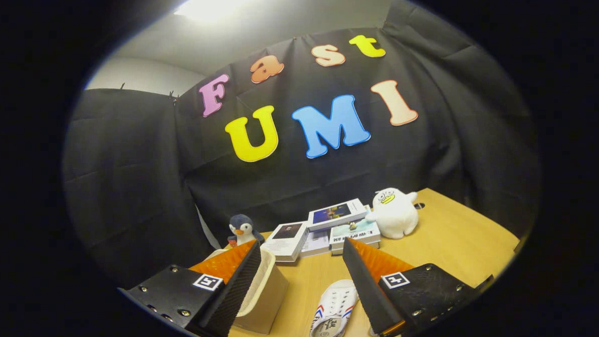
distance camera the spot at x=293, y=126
Roughly 87.6 cm.
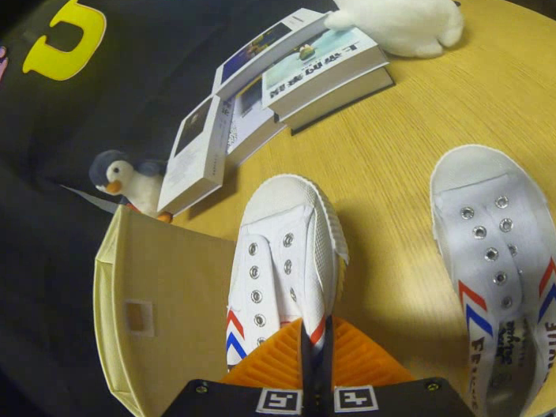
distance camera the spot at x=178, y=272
Roughly 25.8 cm.
